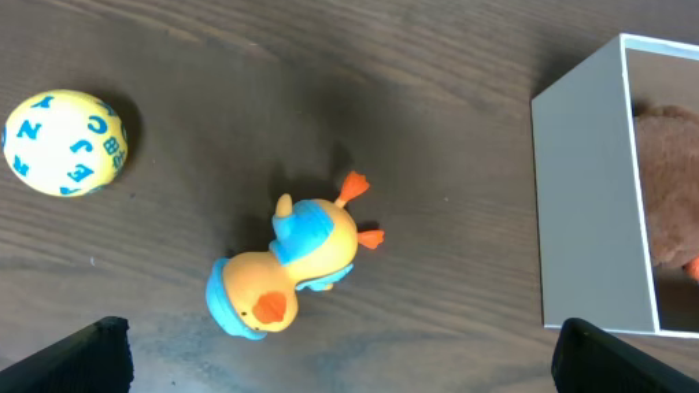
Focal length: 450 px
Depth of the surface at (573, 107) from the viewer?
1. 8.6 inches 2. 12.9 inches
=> 2
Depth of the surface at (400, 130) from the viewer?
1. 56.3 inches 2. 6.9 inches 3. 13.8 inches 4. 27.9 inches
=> 3
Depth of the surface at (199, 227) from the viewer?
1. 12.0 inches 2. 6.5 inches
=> 1
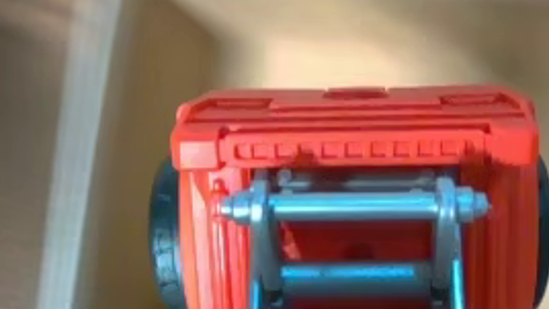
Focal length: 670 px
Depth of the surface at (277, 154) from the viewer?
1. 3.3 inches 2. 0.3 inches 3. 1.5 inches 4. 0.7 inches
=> 1
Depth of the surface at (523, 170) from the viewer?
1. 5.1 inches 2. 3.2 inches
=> 2
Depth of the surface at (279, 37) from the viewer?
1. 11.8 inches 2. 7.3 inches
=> 1
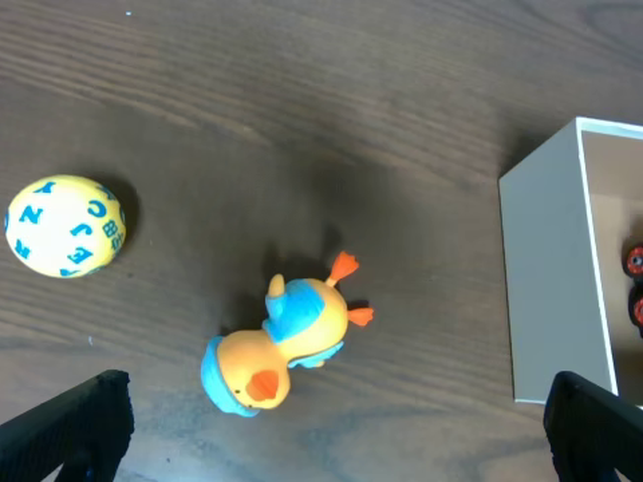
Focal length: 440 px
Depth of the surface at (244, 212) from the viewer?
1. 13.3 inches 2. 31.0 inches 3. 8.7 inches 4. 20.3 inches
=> 1
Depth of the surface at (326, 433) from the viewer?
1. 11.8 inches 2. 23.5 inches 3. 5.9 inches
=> 1
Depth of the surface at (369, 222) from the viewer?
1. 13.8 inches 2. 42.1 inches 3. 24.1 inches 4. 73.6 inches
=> 1
